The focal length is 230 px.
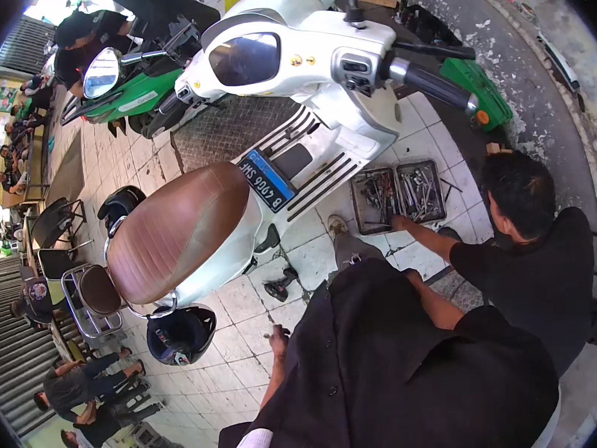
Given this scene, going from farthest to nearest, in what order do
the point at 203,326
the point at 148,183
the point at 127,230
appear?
1. the point at 148,183
2. the point at 203,326
3. the point at 127,230

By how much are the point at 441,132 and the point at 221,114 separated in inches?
57.73

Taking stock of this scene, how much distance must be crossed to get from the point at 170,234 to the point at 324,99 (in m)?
0.56

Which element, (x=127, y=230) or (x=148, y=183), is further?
(x=148, y=183)

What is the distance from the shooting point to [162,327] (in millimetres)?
749

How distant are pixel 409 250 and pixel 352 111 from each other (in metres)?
1.10

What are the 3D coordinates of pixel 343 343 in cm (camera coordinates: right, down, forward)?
(6.0, 16.0, 27.5)

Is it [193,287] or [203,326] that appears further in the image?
[203,326]

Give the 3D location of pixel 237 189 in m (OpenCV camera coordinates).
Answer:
(-0.184, -0.105, 0.668)

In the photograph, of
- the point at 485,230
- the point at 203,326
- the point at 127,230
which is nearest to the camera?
the point at 127,230

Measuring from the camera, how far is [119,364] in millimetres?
1583

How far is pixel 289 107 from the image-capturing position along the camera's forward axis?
135.1cm

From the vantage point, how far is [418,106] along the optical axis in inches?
47.20

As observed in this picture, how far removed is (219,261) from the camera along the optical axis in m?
0.76

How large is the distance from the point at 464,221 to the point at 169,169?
2065mm

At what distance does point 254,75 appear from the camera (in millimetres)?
290

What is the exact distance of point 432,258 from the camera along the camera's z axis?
123.9cm

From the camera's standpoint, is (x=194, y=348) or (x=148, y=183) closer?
(x=194, y=348)

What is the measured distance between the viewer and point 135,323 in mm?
1696

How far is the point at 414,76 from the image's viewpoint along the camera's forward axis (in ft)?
0.68

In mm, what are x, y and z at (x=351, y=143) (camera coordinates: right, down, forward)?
(189, -289, 773)

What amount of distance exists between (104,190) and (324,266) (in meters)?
2.15

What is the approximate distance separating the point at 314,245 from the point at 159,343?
0.98 metres
